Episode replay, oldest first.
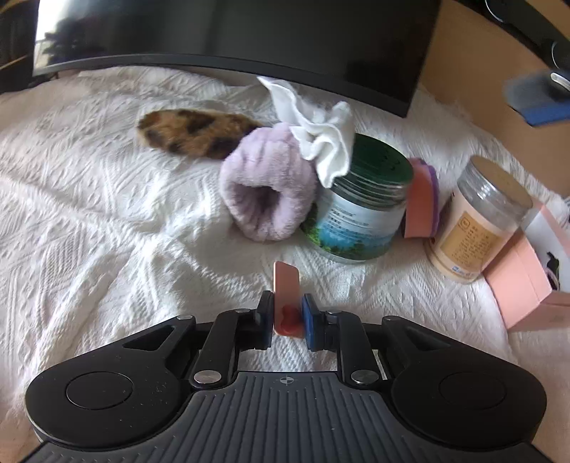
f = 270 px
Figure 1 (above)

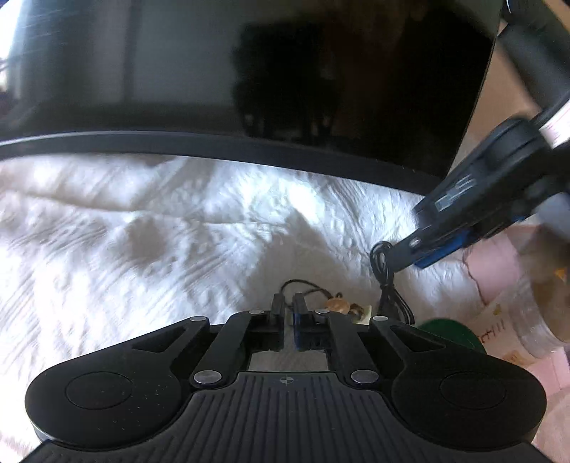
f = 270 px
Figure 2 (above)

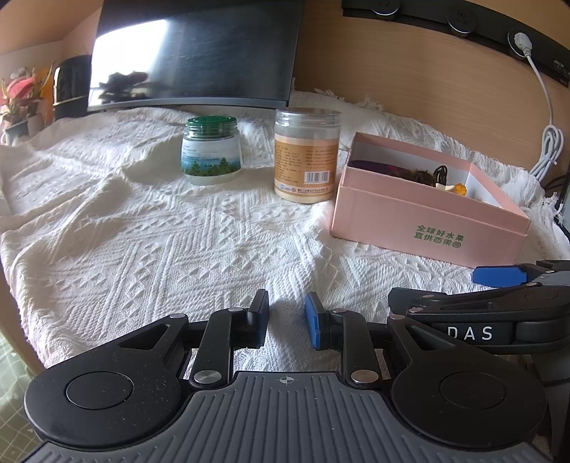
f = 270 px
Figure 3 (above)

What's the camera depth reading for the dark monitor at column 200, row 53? 41.6 cm.
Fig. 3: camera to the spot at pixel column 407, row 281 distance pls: 18.8 cm.
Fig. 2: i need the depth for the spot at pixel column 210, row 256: 16.6 cm.
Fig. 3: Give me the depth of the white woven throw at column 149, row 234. 22.0 cm.
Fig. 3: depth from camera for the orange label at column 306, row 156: 26.4 cm.
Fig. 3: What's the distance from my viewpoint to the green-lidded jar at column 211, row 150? 29.2 cm.
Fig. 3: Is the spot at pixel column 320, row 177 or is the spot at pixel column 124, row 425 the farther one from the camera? The spot at pixel column 320, row 177.
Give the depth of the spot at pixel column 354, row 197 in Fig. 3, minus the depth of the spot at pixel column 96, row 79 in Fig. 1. -5.1 cm.
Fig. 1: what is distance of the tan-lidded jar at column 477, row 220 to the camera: 17.3 cm.
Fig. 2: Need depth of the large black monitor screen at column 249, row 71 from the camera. 13.0 cm.
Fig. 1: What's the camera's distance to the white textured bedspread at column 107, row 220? 17.1 cm.
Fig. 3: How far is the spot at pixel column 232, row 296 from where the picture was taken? 17.0 cm.
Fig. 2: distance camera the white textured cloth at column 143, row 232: 16.6 cm.
